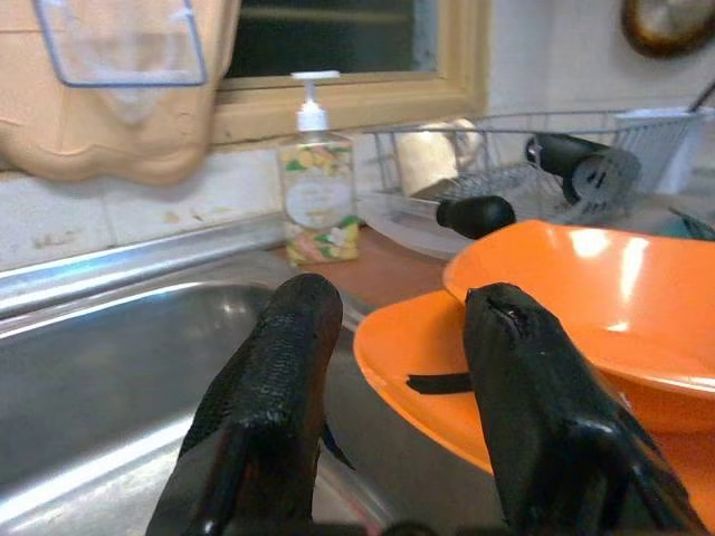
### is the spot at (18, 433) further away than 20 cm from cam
Yes.

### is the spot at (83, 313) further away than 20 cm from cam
Yes.

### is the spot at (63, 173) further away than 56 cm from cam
No.

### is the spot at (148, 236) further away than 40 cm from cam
Yes.

